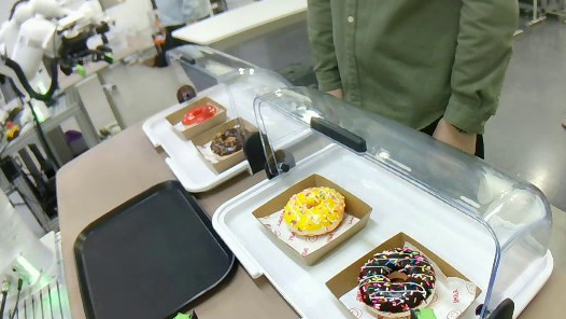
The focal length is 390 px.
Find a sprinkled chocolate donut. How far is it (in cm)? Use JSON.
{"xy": [397, 279], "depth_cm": 44.0}
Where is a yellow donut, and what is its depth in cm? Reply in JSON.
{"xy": [313, 210], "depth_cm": 56.9}
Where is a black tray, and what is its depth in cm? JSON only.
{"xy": [151, 255], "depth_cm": 60.8}
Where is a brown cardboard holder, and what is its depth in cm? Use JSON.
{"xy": [358, 209], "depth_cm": 56.8}
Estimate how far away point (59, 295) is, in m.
0.735
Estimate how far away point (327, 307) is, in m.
0.472
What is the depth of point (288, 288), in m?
0.503
